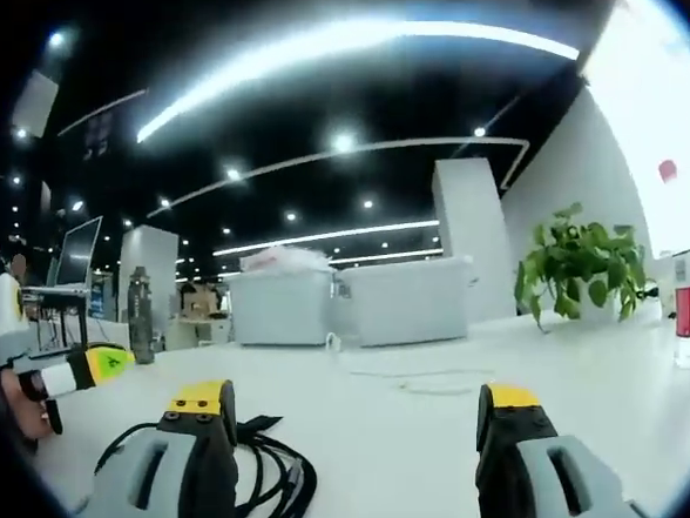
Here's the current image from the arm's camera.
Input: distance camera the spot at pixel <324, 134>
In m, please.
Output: The depth is 2.815 meters.
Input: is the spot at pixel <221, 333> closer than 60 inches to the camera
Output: no
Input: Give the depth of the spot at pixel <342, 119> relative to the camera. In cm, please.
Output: Roughly 256.9 centimeters.
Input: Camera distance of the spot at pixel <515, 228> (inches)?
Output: Around 136.5 inches.
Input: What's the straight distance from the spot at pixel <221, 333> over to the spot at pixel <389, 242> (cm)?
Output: My estimate is 379.6 centimeters.
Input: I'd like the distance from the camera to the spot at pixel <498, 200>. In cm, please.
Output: About 260.8 centimeters.
